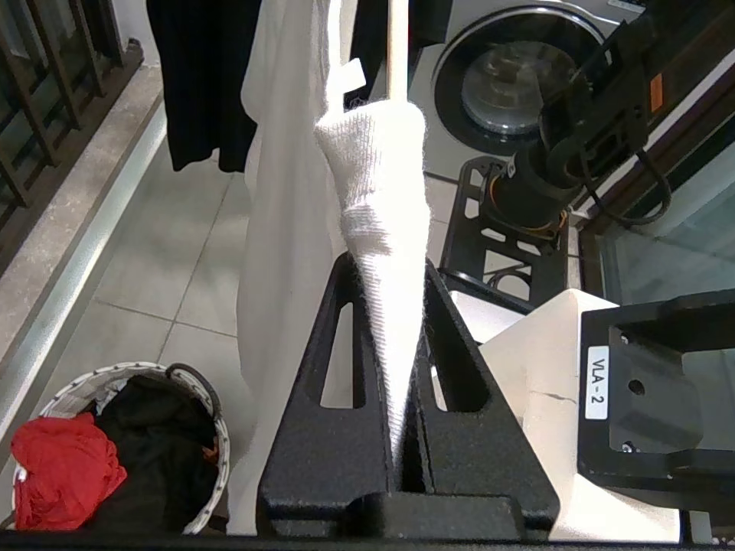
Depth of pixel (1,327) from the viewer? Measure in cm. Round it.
97 cm
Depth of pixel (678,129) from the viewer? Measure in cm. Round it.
143 cm
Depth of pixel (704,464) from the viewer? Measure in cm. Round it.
19 cm
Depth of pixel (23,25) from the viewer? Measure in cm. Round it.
94 cm
